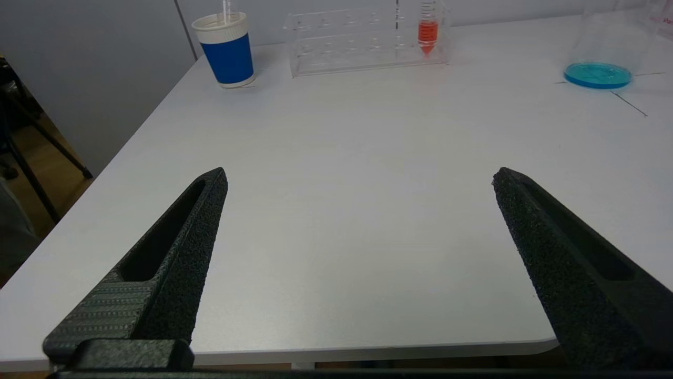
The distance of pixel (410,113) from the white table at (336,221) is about nineteen centimetres.
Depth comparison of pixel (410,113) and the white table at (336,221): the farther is pixel (410,113).
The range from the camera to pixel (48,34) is sixty-nine centimetres.
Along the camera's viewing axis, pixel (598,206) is twenty-seven centimetres out.
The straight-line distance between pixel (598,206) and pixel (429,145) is fifteen centimetres.
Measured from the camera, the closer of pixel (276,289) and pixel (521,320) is pixel (521,320).
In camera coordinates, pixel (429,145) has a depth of thirty-six centimetres.
